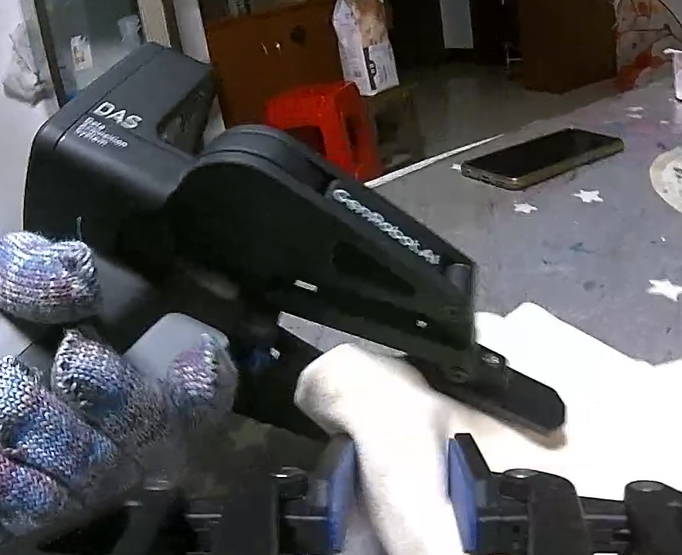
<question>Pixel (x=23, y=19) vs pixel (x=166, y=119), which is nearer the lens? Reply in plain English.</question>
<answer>Of pixel (x=23, y=19) and pixel (x=166, y=119), the shallower in depth is pixel (x=166, y=119).</answer>
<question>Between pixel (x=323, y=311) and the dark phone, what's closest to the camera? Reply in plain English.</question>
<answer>Between pixel (x=323, y=311) and the dark phone, the lens is nearest to pixel (x=323, y=311).</answer>
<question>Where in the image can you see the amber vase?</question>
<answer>This photo doesn't show any amber vase.</answer>
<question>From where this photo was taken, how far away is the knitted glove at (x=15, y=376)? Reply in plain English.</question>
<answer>The knitted glove at (x=15, y=376) is at a depth of 11.4 centimetres.</answer>
